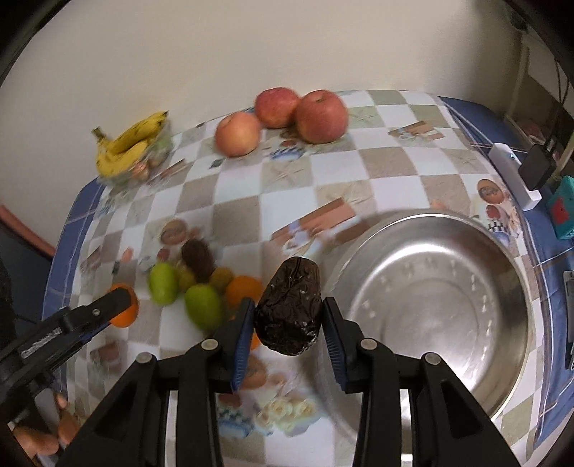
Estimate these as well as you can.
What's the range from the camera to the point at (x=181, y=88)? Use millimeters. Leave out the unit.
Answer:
319
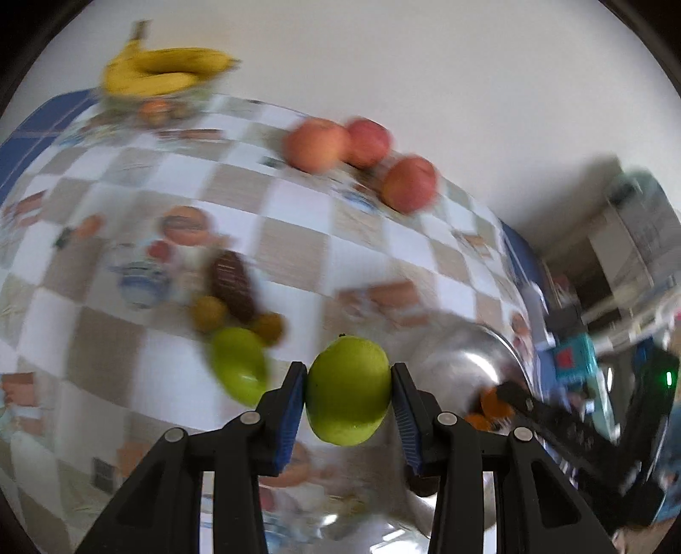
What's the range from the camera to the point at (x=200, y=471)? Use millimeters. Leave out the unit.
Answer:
60
